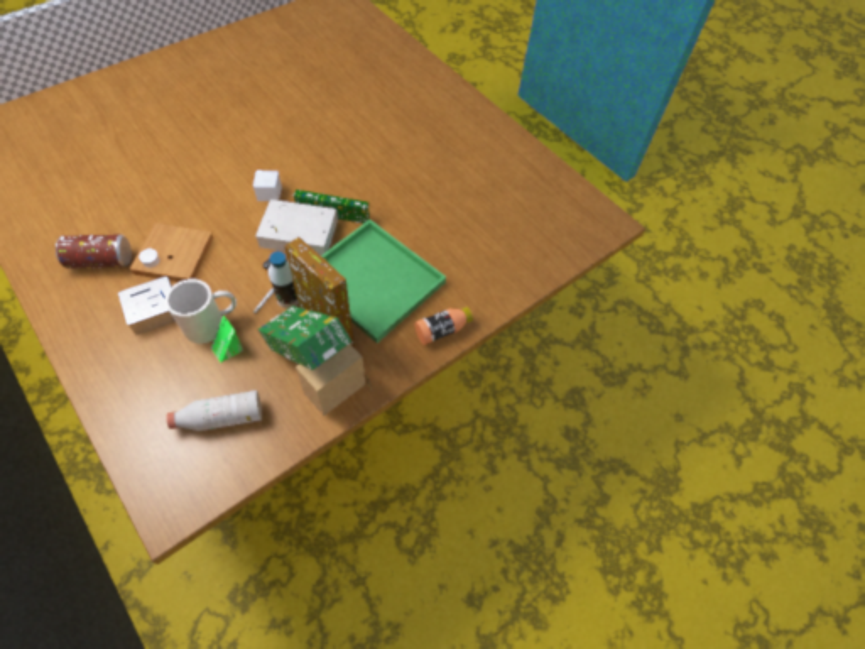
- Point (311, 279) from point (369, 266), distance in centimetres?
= 27
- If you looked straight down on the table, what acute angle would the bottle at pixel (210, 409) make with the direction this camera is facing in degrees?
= 73
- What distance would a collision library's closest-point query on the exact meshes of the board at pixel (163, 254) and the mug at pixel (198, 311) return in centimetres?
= 7
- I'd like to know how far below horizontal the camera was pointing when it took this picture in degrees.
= 58
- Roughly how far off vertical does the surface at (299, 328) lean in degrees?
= 48
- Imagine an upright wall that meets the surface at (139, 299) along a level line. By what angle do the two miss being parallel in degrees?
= 87
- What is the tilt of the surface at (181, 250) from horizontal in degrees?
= 1
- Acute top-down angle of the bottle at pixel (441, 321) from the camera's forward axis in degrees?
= 59
